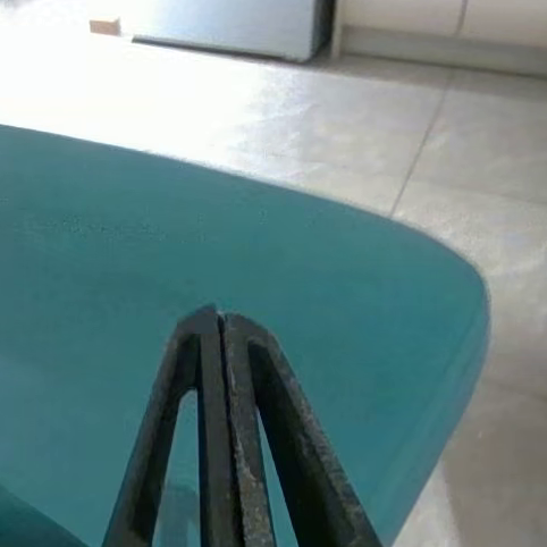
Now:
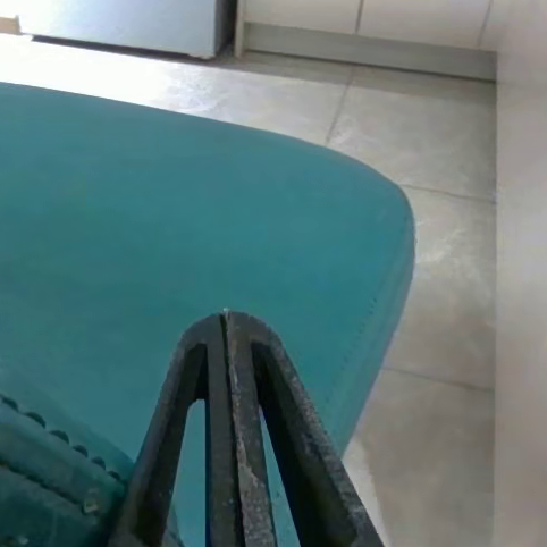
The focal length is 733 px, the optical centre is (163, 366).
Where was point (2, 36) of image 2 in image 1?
[103, 37]
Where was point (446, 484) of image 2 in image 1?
[523, 495]
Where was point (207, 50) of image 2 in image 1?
[303, 52]
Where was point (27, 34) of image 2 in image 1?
[127, 35]
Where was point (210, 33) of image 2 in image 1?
[307, 35]
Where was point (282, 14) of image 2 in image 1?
[381, 16]
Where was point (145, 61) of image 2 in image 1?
[240, 64]
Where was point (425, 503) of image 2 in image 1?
[499, 513]
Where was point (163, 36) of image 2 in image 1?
[260, 38]
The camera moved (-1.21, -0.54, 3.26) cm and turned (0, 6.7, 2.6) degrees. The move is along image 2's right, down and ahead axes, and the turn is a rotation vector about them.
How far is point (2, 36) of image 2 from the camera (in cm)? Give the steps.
In image 1: (103, 37)
Lens distortion: small
With the camera's turn undone = (103, 37) rotated by (0, -6.7, -2.6) degrees = (0, 36)
Shift in x = 0 - 2 = -2 px, too small to triangulate
Estimated depth: about 203.1 cm
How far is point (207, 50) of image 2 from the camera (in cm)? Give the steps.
In image 1: (303, 52)
Lens distortion: small
With the camera's turn undone = (303, 52) rotated by (0, -6.7, -2.6) degrees = (202, 52)
Shift in x = 202 - 207 = -5 px, too small to triangulate
Estimated depth: about 195.9 cm
